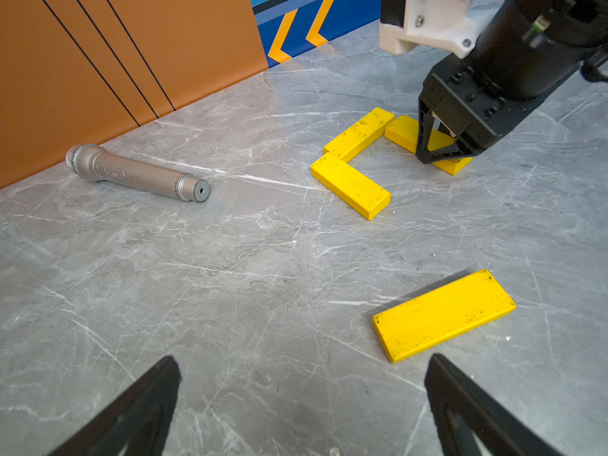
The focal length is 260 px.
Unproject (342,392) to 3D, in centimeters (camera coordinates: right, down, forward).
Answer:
(2.7, 10.6, 17.9)

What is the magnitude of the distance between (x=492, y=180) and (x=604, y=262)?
9.6 cm

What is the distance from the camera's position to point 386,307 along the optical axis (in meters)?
0.203

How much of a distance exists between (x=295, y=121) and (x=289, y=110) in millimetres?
32

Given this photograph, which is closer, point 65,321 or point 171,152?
point 65,321

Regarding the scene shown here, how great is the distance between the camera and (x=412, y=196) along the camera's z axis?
0.832ft

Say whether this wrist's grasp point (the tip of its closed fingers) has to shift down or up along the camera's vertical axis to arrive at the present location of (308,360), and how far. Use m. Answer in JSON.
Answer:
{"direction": "down", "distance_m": 0.045}

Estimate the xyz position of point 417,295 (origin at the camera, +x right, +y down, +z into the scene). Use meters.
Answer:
(0.089, 0.050, 0.203)

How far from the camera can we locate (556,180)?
23.0cm

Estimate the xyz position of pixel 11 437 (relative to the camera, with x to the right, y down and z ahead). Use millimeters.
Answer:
(-236, 158, 208)

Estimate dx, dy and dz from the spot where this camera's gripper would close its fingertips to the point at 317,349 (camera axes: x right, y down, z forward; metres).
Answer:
(0.010, 0.038, 0.101)

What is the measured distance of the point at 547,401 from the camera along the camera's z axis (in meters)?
0.155

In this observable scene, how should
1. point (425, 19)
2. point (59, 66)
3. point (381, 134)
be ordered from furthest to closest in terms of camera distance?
1. point (59, 66)
2. point (381, 134)
3. point (425, 19)

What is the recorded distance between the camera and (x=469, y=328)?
17.4cm

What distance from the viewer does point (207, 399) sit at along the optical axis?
7.65 inches

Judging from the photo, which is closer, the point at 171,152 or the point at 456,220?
the point at 456,220

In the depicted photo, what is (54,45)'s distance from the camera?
373 millimetres

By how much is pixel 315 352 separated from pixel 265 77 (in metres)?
0.436

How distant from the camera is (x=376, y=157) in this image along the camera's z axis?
292 mm

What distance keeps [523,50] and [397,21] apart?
0.103m

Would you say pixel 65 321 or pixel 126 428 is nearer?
pixel 126 428

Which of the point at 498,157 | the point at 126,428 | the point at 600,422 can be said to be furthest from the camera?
the point at 498,157

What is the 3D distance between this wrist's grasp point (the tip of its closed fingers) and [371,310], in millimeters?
121

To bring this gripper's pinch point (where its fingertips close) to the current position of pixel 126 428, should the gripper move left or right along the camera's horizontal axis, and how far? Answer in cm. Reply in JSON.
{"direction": "left", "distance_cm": 4.7}

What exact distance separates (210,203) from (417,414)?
0.272m

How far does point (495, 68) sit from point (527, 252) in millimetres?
132

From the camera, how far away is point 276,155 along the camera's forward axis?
33.0 cm
